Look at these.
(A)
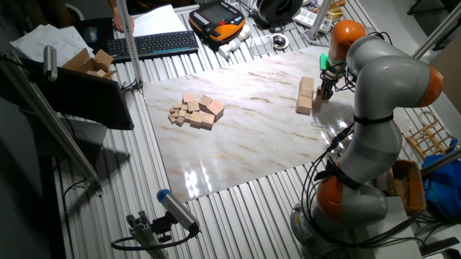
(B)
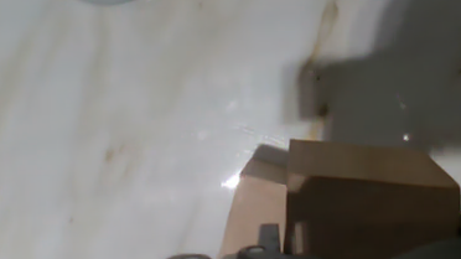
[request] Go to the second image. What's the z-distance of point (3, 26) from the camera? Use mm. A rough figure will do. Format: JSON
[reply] {"answer_mm": 414}
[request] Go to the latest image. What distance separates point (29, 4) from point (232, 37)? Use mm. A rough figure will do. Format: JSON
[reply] {"answer_mm": 149}
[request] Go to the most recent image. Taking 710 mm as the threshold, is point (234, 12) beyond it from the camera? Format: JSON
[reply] {"answer": false}
